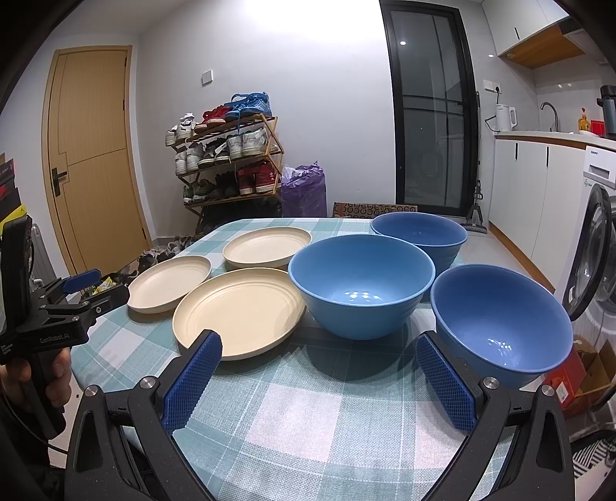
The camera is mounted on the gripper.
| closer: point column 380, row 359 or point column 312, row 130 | Point column 380, row 359 |
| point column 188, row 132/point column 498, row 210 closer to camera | Point column 188, row 132 |
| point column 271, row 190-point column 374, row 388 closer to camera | Point column 374, row 388 |
